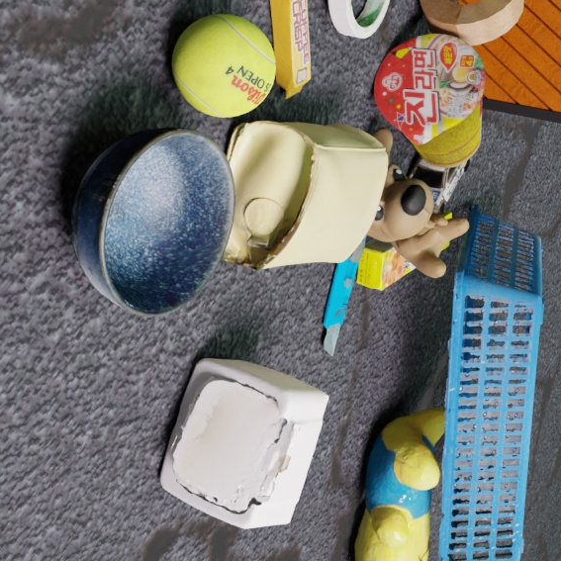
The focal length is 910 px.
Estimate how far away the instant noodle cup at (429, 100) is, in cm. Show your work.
Edge pixels: (435, 33), (436, 166)
Physical span ≈ 12.5 cm
Apparent span = √((436 - 435)² + (166 - 33)²) = 133 px
Depth = focal length · physical span / apparent span = 910 · 12.5 / 133 = 85.5 cm
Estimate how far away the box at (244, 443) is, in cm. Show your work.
Edge pixels: (267, 367), (217, 519)
Physical span ≈ 11.5 cm
Apparent span = √((267 - 217)² + (519 - 367)²) = 160 px
Depth = focal length · physical span / apparent span = 910 · 11.5 / 160 = 65.4 cm
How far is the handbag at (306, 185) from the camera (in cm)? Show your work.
Edge pixels: (227, 162), (389, 162)
Physical span ≈ 12.2 cm
Apparent span = 389 - 227 = 162 px
Depth = focal length · physical span / apparent span = 910 · 12.2 / 162 = 68.5 cm
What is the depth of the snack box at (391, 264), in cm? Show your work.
Edge pixels: (360, 253), (452, 217)
Physical span ≈ 10.0 cm
Apparent span = √((452 - 360)² + (253 - 217)²) = 99 px
Depth = focal length · physical span / apparent span = 910 · 10.0 / 99 = 91.9 cm
